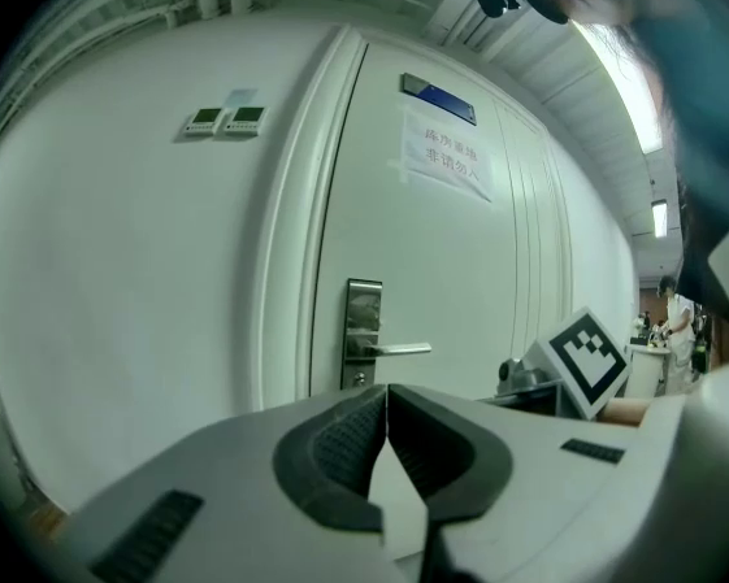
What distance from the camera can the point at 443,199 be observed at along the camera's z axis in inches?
17.24

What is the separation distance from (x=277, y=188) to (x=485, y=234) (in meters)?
0.52

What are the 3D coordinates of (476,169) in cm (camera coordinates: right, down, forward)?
(32.4, -36.6, 46.9)

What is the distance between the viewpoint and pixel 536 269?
52.8 cm

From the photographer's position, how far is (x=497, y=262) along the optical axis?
0.48 m

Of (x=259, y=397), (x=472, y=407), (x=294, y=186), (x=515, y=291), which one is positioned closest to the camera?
(x=472, y=407)

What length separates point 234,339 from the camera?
0.33 metres

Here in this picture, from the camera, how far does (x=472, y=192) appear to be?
46.3cm

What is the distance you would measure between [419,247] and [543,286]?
540 millimetres

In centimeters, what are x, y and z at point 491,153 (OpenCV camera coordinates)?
(41.4, -46.5, 49.2)

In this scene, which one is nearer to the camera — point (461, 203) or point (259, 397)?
point (259, 397)

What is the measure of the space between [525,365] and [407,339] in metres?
0.29

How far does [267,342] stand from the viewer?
1.067ft

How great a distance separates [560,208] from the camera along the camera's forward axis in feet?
1.93

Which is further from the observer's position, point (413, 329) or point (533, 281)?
point (533, 281)

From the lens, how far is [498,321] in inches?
18.79

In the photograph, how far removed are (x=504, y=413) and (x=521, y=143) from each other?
1016 millimetres

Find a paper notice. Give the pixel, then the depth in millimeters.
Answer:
(445, 152), 443 millimeters
